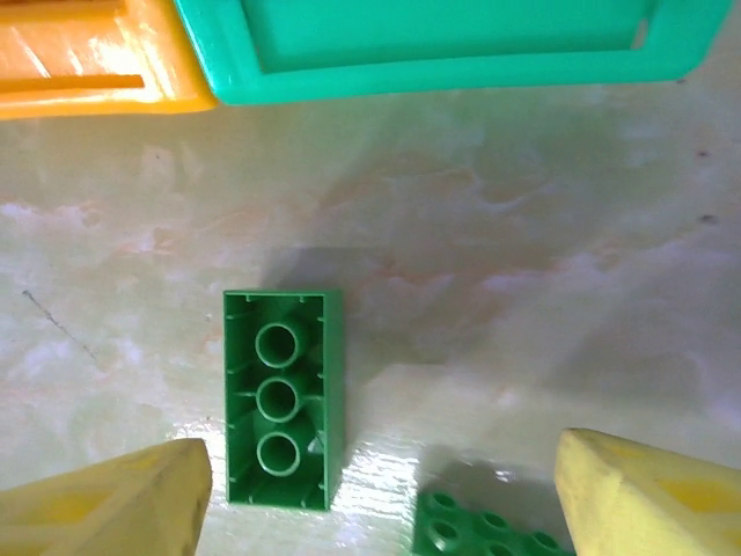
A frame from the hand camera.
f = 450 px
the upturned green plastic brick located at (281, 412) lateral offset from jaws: 29 mm left
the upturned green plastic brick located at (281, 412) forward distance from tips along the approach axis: 34 mm
